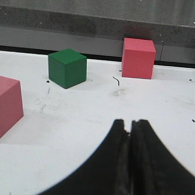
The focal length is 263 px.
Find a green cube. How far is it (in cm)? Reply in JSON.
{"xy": [67, 68], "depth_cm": 44.1}
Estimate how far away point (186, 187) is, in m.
0.068
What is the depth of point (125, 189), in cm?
7.0
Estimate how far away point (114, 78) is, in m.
0.509
